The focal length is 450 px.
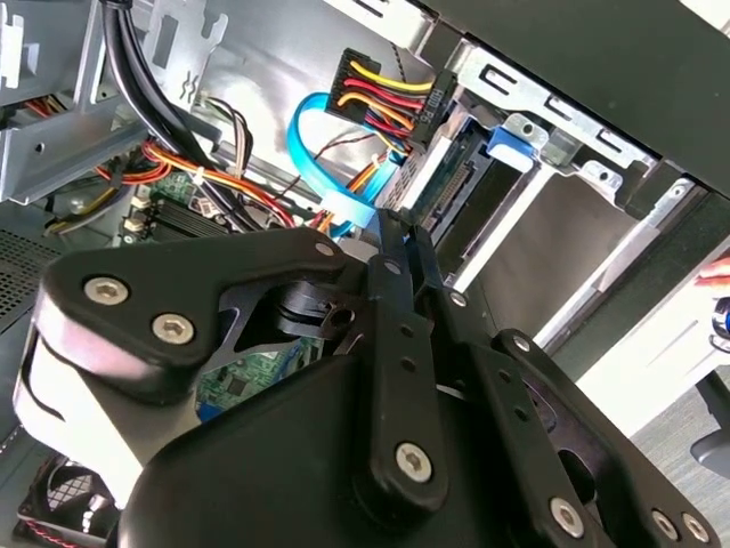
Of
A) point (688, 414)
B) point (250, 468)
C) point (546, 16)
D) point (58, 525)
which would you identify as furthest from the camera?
point (688, 414)

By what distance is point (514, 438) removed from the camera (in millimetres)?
77

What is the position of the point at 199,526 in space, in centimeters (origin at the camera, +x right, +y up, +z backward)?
(-1.9, -3.0, -5.2)

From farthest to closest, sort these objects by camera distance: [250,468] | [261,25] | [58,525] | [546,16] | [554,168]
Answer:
[58,525] > [261,25] > [554,168] > [546,16] > [250,468]

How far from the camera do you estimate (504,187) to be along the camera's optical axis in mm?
179

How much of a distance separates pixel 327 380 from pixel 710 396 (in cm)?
90.1

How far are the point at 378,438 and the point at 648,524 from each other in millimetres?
50

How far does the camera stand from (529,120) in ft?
0.523

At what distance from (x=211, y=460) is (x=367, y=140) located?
0.947 ft

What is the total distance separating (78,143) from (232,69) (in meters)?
0.120

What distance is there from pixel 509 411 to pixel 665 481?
0.036m

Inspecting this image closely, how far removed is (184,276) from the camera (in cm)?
8.2

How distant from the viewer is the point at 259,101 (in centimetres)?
31.2

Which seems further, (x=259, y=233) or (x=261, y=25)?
(x=261, y=25)

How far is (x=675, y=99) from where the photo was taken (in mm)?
140

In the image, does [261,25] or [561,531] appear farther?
[261,25]

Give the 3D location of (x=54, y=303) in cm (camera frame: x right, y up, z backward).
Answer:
(-4.5, -0.5, -6.6)

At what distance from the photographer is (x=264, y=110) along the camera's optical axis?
315 mm

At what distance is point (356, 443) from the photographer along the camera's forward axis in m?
0.070

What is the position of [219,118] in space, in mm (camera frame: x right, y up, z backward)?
(-101, 107, -314)

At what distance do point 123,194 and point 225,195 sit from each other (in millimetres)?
112

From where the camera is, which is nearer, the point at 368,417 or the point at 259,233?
the point at 368,417

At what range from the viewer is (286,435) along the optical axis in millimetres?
69
